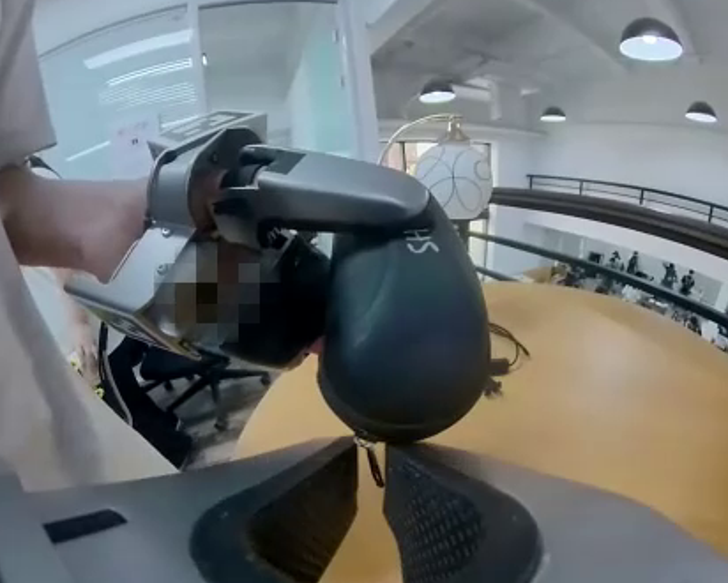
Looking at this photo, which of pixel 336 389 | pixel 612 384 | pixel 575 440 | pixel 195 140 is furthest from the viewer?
pixel 612 384

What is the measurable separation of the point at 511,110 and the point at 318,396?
18.615 ft

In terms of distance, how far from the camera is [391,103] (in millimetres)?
3857

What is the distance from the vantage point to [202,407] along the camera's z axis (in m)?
1.38

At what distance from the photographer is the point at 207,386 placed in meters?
1.39

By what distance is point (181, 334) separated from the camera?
0.12m

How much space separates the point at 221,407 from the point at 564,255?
185.6 centimetres

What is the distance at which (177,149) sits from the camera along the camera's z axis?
0.11 m

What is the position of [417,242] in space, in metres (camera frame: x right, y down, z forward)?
(0.022, -0.020, 0.106)

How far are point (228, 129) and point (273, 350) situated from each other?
0.12 m

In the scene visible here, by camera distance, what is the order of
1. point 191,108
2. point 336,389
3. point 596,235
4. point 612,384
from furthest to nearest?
point 596,235, point 191,108, point 612,384, point 336,389

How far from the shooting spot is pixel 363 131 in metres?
1.65

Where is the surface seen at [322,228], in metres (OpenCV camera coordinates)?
(-0.019, -0.029, 0.121)

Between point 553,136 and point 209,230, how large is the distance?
6.60m

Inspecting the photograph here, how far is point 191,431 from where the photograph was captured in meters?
1.21

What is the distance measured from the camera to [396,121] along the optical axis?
13.278 ft

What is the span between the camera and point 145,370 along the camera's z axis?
3.560ft

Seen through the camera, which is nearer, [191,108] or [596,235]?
[191,108]

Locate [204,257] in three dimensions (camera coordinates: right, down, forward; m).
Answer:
(-0.076, -0.017, 0.117)

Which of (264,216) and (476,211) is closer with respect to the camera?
(264,216)

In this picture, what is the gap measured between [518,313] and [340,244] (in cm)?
57.8

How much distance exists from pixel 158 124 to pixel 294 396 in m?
1.77

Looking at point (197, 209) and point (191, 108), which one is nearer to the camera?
point (197, 209)
